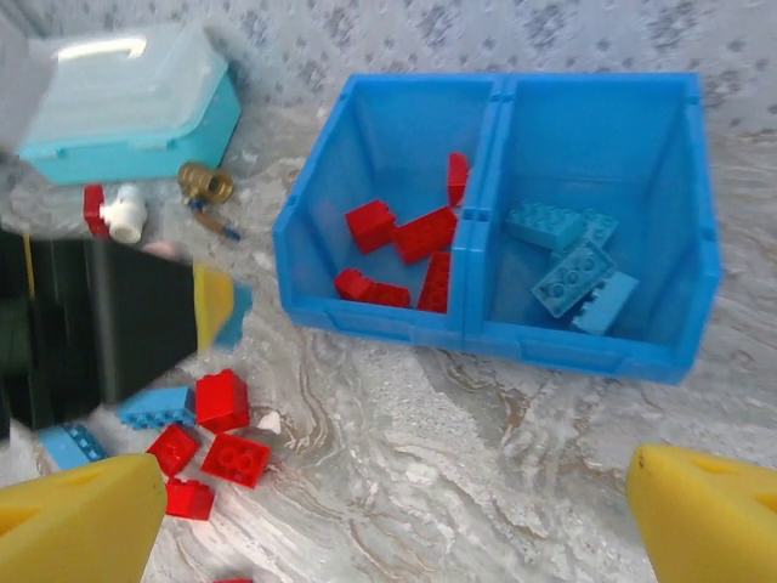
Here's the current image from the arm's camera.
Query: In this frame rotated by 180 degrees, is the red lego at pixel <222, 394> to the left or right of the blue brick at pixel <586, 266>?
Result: right
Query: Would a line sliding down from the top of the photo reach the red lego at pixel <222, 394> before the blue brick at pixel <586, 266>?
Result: no
